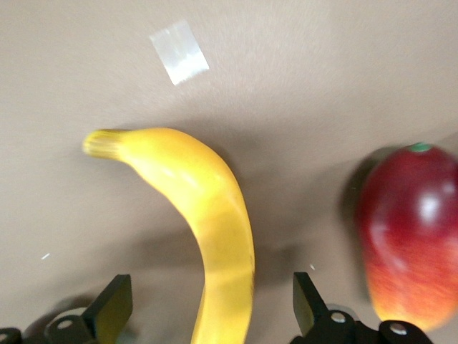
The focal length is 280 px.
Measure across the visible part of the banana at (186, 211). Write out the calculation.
Actual size ≈ 13.7 cm
Edges: (140, 130), (249, 324)
Apparent size = sqrt((249 - 140)^2 + (324 - 130)^2) = 223 px
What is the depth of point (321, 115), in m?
0.176
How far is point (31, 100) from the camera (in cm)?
16.5
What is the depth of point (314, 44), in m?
0.166
